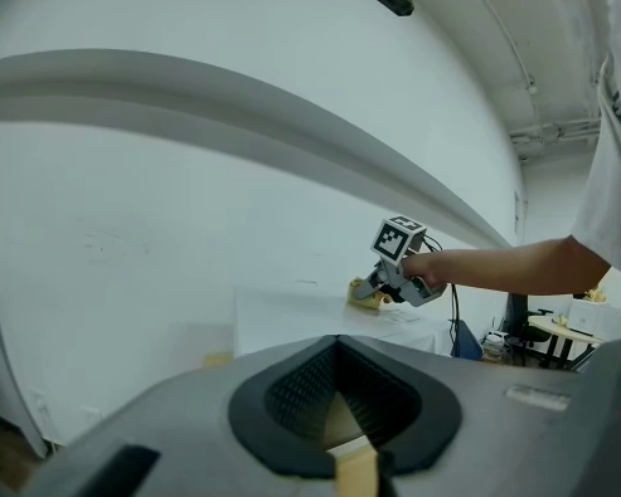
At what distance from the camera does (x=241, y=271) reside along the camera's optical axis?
1.853ft

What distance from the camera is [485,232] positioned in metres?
1.139

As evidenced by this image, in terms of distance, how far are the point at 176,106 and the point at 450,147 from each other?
1122 millimetres

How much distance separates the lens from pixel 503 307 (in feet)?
5.566

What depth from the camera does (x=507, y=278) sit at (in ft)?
0.671

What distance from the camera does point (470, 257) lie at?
25.0 cm

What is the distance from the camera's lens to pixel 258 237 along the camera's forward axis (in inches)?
22.75

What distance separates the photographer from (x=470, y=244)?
112.4cm

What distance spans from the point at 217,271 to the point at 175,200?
0.234 meters

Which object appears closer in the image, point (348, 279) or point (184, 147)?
point (184, 147)

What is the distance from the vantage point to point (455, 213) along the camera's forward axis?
0.972 m

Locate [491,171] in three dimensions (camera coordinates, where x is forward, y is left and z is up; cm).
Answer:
(100.2, -134.9, 58.5)

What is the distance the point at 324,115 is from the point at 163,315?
74.8 cm

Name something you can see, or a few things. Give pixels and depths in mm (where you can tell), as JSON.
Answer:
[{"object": "microwave", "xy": [304, 310]}, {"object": "cloth", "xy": [367, 303], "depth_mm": 394}]

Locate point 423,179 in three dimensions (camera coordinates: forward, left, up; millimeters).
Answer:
(704, -482, 301)

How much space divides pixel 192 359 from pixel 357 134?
0.885 meters

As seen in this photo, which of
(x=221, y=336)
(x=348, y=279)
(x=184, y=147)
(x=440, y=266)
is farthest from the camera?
(x=348, y=279)

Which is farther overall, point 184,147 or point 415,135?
point 415,135
